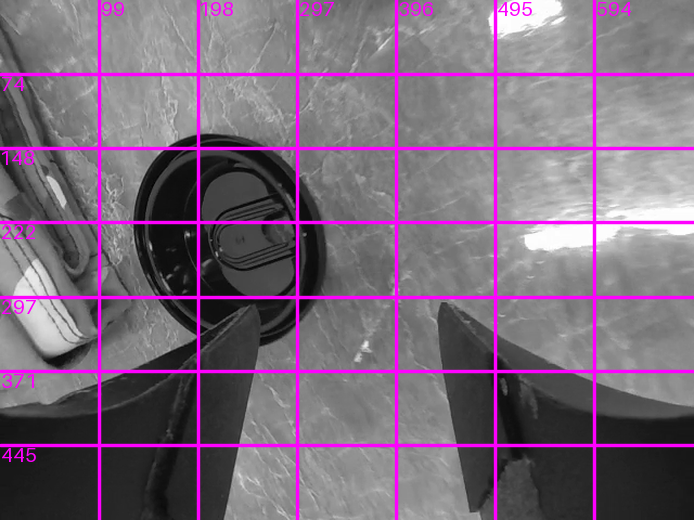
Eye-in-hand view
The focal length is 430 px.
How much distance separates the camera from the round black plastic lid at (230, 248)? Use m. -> 0.192 m
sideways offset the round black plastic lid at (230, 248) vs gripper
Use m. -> left by 0.054 m
